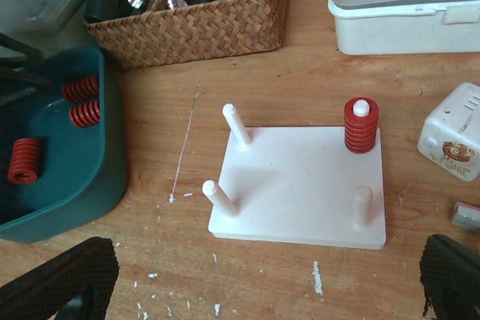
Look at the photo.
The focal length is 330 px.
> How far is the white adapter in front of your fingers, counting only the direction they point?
17.3 centimetres
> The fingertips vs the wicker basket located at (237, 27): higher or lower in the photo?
lower
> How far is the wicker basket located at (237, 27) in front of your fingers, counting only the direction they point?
34.9 centimetres
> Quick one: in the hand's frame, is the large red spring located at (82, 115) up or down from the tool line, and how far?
down 8.8 centimetres
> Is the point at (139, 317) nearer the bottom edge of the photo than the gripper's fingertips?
yes
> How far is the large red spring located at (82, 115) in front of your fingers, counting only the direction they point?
31.1 centimetres
